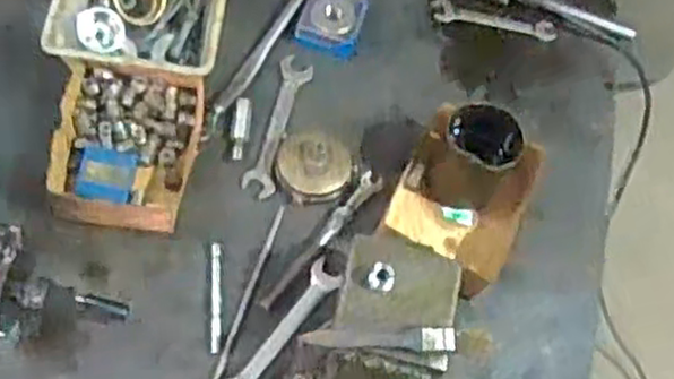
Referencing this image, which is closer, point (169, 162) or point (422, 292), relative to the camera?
point (422, 292)

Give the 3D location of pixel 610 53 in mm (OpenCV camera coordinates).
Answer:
(324, -161, 997)

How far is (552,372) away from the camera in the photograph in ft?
2.707

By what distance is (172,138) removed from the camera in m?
0.858

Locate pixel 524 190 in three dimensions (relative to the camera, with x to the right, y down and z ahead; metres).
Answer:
(0.194, 0.001, 0.871)

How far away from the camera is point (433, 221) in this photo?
874 millimetres

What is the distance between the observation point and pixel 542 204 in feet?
2.869

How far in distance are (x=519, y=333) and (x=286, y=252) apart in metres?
0.245

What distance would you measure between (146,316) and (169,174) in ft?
0.467

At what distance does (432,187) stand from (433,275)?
192mm

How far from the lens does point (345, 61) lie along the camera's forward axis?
3.086ft

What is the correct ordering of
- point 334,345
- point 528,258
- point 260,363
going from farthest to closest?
point 528,258 → point 260,363 → point 334,345

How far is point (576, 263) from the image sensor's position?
871 mm

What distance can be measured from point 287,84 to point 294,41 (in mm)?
54

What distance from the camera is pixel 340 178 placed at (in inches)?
34.07

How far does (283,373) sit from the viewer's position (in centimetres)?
77.7

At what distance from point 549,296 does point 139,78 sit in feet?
1.569

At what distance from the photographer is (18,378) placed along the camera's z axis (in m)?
0.764

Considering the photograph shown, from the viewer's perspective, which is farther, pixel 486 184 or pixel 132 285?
pixel 486 184

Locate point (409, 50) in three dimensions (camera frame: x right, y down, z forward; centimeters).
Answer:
(8.5, -16.3, 97.6)

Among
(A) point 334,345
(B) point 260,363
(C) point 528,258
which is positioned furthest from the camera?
(C) point 528,258

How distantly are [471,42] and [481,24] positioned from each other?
2.9cm

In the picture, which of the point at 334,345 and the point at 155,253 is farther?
the point at 155,253
